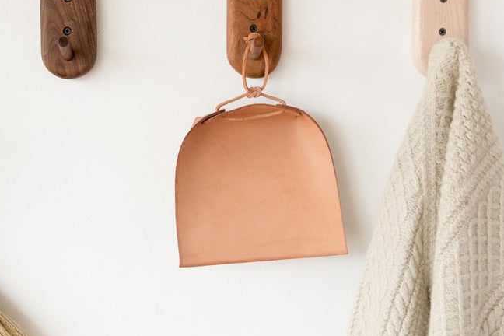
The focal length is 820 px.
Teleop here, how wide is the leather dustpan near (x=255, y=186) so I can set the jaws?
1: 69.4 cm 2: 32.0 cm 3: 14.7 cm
3: 14.7 cm
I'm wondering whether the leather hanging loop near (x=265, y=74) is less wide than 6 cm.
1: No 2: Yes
2: Yes
